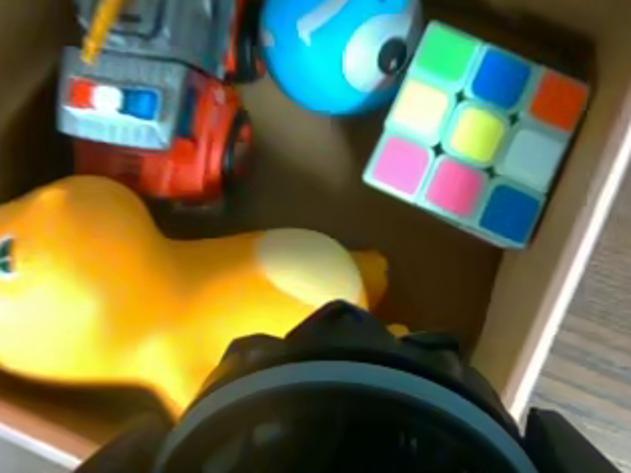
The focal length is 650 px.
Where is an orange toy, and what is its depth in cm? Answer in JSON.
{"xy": [101, 303], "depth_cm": 18.2}
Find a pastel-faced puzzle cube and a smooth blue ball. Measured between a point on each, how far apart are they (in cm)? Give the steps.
Pastel-faced puzzle cube: pixel (487, 107), depth ≈ 20.5 cm
Smooth blue ball: pixel (341, 21), depth ≈ 20.3 cm
Offset in the image plane ≈ 5.3 cm
Depth offset = 20.5 − 20.3 = 0.2 cm
Straight-line distance = √(offset in the image plane² + depth offset²) = √(5.3² + 0.2²) = 5.3 cm
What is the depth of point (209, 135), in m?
0.227
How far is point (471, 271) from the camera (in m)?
0.264
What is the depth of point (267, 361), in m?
0.076
